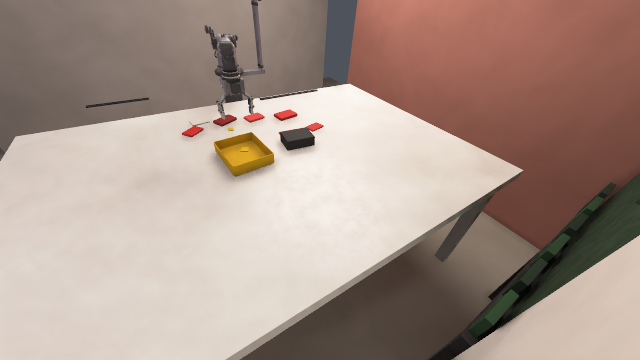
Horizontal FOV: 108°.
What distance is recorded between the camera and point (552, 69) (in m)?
1.32

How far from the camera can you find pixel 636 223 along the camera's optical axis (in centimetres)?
50.7

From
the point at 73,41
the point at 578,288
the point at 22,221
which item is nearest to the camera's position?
the point at 578,288

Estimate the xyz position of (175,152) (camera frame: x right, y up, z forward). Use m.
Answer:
(-0.631, 0.120, 1.024)

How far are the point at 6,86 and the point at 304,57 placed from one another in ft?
9.08

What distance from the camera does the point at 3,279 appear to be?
0.57 meters

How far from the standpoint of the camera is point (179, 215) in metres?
0.76

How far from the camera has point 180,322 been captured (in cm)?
52.6

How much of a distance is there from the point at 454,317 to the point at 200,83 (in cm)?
307.5

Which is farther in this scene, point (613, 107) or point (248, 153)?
point (613, 107)

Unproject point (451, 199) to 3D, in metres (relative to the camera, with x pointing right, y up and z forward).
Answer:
(0.502, -0.074, 0.895)

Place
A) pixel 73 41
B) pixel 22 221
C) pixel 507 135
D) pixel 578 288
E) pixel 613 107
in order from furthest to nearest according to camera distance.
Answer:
pixel 73 41
pixel 507 135
pixel 613 107
pixel 22 221
pixel 578 288

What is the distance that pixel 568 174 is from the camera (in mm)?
1400

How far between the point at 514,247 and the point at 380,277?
1035mm

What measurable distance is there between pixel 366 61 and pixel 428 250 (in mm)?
1938

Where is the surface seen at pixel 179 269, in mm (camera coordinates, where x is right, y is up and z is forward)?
(-372, -237, 620)

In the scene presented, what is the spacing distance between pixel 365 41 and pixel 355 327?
2.48 m

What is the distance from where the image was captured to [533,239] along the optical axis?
1660mm

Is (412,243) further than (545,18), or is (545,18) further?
(545,18)

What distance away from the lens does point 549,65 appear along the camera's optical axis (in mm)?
1326

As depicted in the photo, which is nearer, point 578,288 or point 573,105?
point 578,288

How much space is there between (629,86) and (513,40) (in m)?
0.59

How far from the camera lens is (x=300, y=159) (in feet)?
3.41
